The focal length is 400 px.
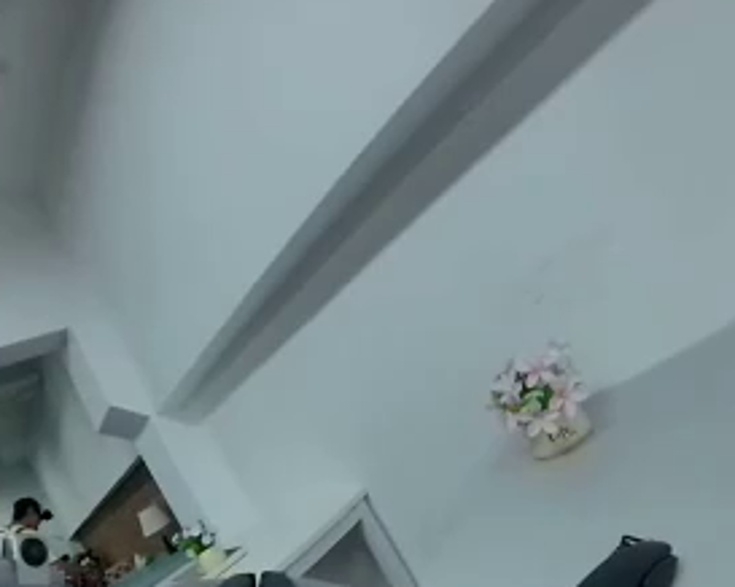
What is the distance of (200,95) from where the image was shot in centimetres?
108.8

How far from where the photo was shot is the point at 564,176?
0.831 m

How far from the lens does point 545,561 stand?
43.1 centimetres

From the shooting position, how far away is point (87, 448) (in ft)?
8.185

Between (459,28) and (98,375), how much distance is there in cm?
183.3

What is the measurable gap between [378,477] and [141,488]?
6.154 feet

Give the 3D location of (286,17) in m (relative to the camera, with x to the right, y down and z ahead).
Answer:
(-0.159, -0.662, 0.893)

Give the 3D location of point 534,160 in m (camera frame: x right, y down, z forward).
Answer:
(0.347, -0.277, 0.851)

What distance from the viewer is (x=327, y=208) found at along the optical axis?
3.284 ft

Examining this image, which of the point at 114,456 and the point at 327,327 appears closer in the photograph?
the point at 327,327

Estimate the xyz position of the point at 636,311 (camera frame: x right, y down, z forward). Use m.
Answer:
(0.548, 0.019, 0.799)

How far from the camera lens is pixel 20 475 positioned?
3.570 meters

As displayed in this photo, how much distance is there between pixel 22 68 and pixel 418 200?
6.065 feet

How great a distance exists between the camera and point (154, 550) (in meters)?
2.288

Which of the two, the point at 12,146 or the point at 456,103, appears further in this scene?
the point at 12,146

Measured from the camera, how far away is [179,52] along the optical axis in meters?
1.096

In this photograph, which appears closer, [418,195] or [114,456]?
[418,195]

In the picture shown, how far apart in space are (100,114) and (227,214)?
34.41 inches

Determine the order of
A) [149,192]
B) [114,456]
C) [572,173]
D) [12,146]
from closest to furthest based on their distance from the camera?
[572,173] < [149,192] < [12,146] < [114,456]

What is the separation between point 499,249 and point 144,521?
2.450 meters

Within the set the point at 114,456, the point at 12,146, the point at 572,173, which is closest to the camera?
the point at 572,173

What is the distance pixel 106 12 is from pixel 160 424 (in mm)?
1764

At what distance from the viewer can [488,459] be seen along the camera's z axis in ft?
2.970
